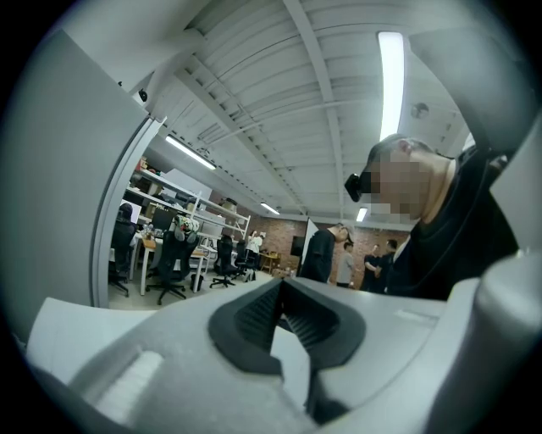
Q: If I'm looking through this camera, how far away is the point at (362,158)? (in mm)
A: 1777 mm
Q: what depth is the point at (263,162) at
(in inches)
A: 97.9 in
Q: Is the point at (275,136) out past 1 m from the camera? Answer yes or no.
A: yes
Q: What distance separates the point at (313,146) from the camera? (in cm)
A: 188.2 cm
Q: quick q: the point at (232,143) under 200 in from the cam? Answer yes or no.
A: yes
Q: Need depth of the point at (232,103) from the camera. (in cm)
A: 138.0 cm
